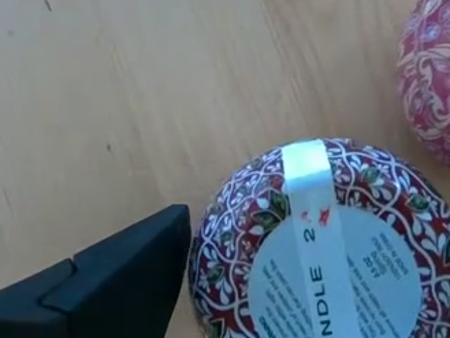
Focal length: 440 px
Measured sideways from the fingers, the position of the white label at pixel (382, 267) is 0.8 cm to the right.
